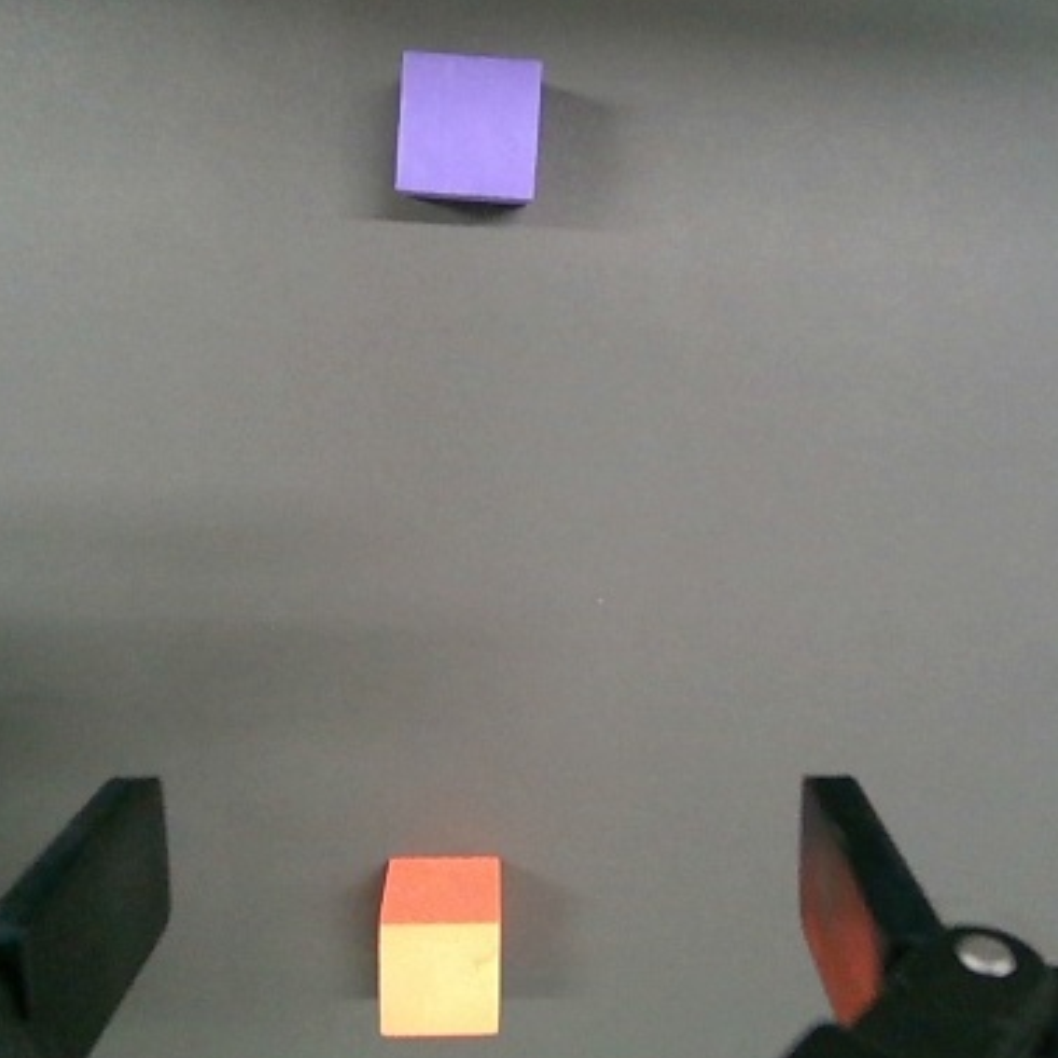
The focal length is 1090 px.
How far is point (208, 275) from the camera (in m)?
0.541
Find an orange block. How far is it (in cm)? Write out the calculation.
Position in the image: (443, 902)
Edges: (379, 947), (499, 947)
Span in the image = 499 − 379 = 120 px
Actual span ≈ 6.0 cm
Distance from the camera = focal length × actual span / span in the image = 1090 × 6.0 / 120 = 54.5 cm
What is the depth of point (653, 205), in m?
0.547
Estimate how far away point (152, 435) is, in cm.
55.1
